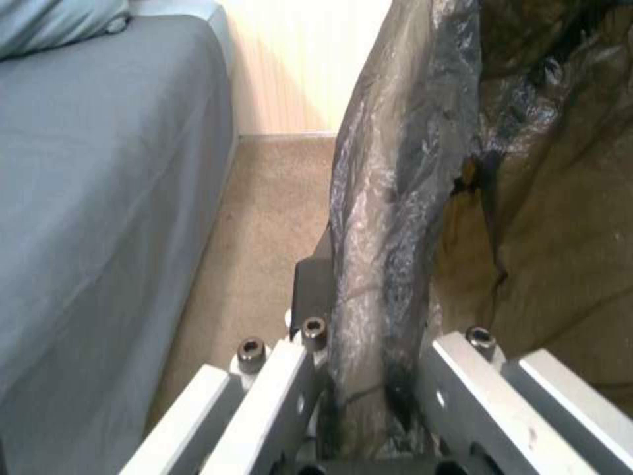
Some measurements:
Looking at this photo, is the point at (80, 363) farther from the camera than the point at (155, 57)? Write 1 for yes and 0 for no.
0

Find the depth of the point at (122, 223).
about 34.6 centimeters

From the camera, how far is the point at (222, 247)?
about 68.7 centimeters

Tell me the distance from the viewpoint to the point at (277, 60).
about 78.7 centimeters

